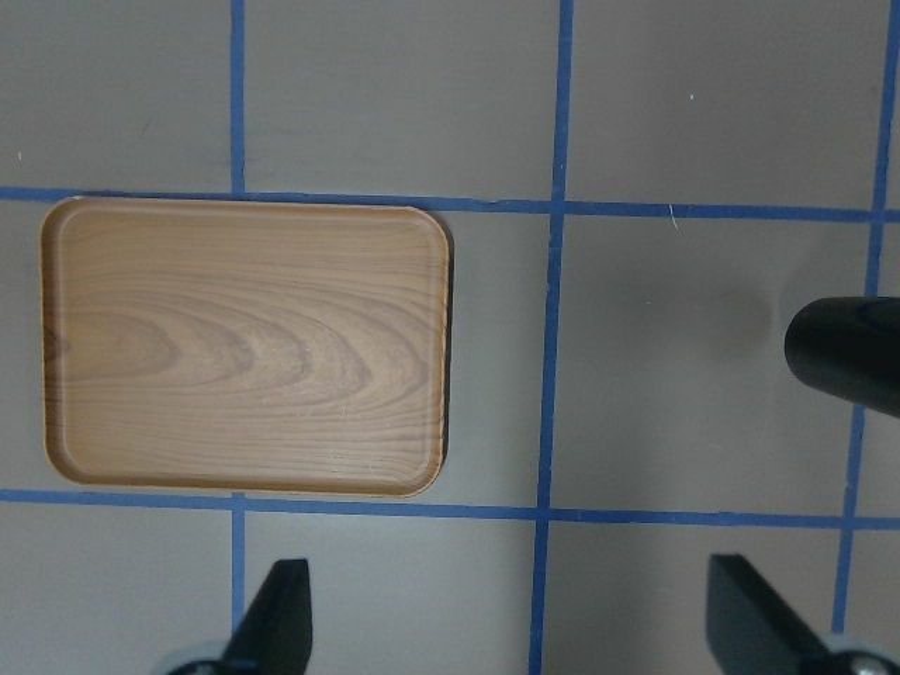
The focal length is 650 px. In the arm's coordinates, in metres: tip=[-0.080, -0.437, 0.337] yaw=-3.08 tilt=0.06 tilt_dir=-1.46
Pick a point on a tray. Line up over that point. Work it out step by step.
Tray: pixel (239, 345)
Spot straight below the gripper: (475, 390)
Offset right in the picture: about -0.182 m
Offset up in the picture: about 0.039 m
Picture right, in the arm's axes = (cos(yaw), sin(yaw)) = (cos(-3.08), sin(-3.08)) = (-0.998, -0.062)
Picture up, in the arm's axes = (-sin(yaw), cos(yaw)) = (0.062, -0.998)
Move = offset right * picture right + offset up * picture up = -0.182 * (-0.998, -0.062) + 0.039 * (0.062, -0.998) = (0.184, -0.028) m
Goal = tip + move = (-0.080, -0.437) + (0.184, -0.028) = (0.104, -0.465) m
Length of the move = sqrt(0.184^2 + (-0.028)^2) = 0.186 m
Already lined up (within 0.02 m)? 0.186 >= 0.02, so no
